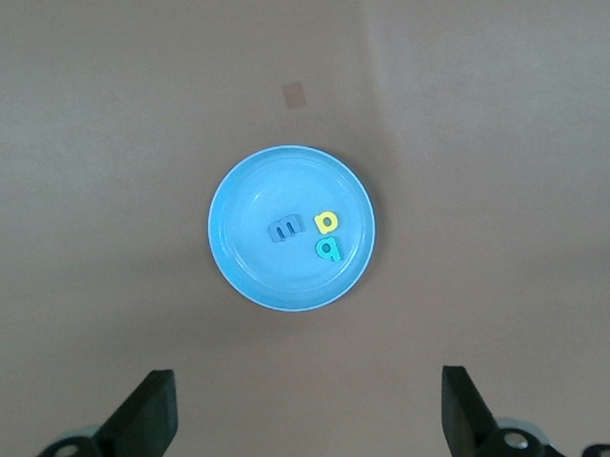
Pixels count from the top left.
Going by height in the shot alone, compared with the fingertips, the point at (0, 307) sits higher.
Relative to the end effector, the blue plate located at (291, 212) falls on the left.
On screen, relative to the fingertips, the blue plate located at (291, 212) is higher.
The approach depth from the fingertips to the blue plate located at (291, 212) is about 38.8 cm.
